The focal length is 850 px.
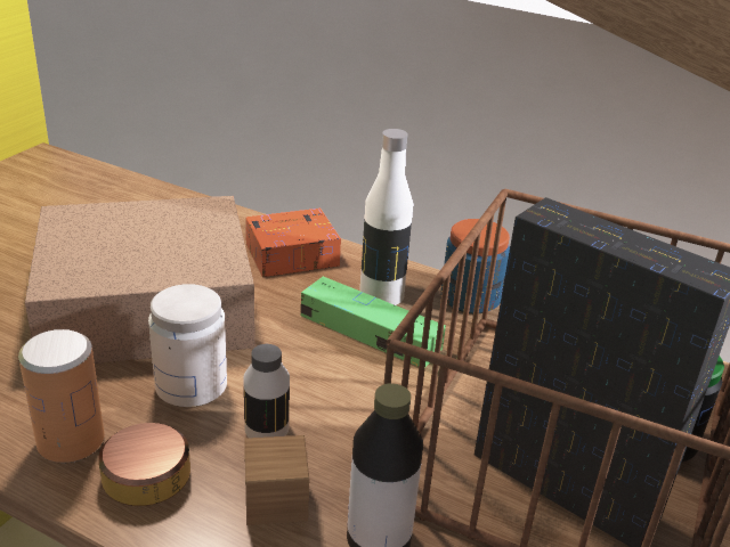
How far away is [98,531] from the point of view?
0.77m

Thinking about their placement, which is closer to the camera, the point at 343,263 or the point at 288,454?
the point at 288,454

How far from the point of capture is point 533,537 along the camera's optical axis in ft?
2.61

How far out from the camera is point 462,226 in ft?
3.57

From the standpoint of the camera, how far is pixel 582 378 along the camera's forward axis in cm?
75.3

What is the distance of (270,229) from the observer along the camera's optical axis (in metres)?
1.17

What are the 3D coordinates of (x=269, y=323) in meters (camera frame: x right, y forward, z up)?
(-0.120, 1.061, -0.062)

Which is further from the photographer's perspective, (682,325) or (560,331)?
(560,331)

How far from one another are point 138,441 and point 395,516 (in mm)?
268

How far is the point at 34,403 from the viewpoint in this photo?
800 mm

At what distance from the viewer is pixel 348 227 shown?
2785 millimetres

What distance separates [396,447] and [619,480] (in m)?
0.22

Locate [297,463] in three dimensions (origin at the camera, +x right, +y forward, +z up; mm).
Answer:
(-63, 781, -175)

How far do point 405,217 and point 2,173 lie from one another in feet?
2.35

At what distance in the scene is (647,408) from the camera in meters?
0.72

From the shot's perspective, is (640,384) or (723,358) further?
(723,358)

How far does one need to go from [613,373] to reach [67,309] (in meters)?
0.58
